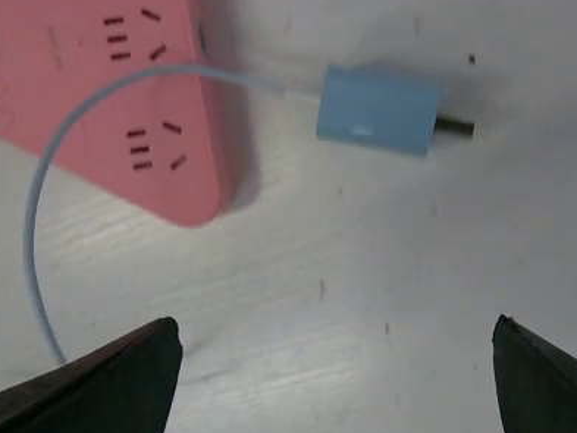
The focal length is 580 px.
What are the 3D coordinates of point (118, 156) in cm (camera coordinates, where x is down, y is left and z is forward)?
(-2.3, 6.6, 23.5)

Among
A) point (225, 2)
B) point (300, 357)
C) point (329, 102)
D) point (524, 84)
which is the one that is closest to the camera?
point (329, 102)

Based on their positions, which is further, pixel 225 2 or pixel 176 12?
pixel 225 2

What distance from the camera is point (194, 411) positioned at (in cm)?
28.7

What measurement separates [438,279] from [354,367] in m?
0.058

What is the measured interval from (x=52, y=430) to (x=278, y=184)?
174 millimetres

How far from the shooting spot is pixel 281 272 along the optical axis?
263 millimetres

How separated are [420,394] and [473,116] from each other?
0.127 metres

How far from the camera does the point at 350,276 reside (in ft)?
0.838

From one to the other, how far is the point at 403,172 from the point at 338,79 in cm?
5.7

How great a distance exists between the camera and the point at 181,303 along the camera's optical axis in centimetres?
27.7

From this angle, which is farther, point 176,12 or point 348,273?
point 348,273

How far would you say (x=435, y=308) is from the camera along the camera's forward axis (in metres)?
0.249

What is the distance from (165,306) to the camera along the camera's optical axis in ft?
0.917

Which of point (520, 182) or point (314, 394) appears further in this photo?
point (314, 394)

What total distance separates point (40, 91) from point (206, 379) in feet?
0.479

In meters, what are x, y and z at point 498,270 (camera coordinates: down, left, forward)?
(0.023, -0.091, 0.240)

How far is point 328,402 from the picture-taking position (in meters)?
0.270

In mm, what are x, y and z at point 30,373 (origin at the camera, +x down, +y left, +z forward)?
(81, 132, 305)

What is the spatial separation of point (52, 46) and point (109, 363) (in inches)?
6.16

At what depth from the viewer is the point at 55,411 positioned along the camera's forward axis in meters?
0.092

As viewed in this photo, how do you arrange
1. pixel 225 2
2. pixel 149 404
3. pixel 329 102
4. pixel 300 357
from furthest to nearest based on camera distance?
pixel 300 357, pixel 225 2, pixel 329 102, pixel 149 404

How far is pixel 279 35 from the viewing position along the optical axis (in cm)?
24.3
